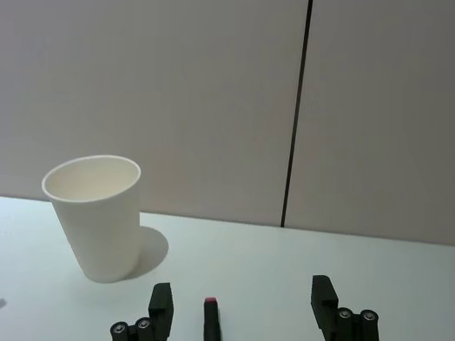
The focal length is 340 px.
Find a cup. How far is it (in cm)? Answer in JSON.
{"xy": [102, 239], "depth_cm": 32.1}
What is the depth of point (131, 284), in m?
0.360
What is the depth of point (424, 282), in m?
0.369
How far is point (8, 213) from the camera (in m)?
0.451
